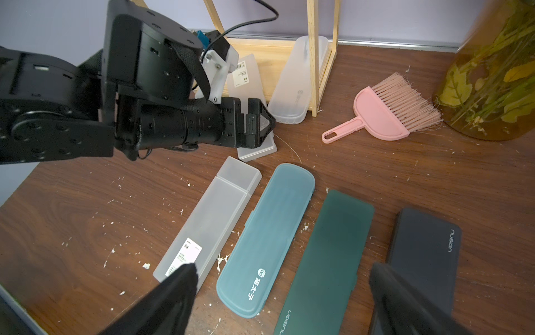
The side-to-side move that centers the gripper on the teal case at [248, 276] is 4.2 cm left.
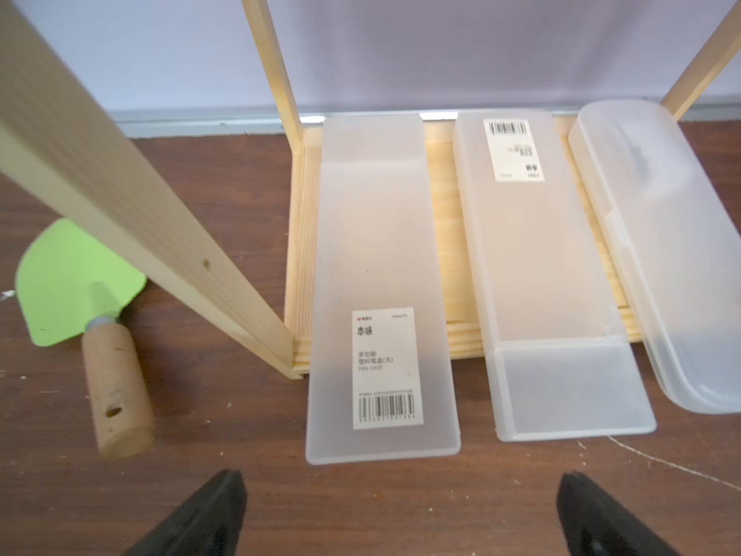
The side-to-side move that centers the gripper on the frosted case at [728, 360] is 18.0 cm right.
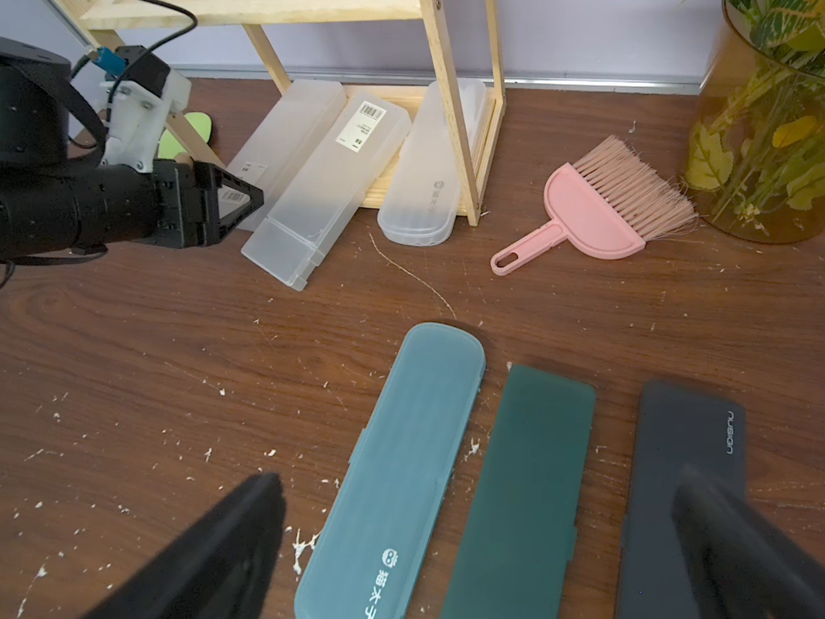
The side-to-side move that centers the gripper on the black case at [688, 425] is 16.0 cm right.
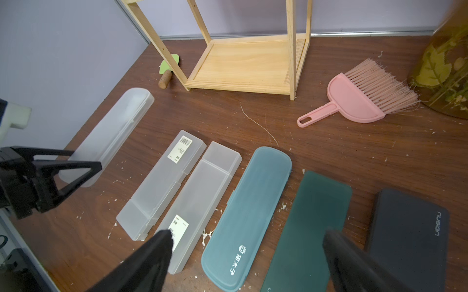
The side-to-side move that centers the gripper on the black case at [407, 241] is 20.2 cm right.
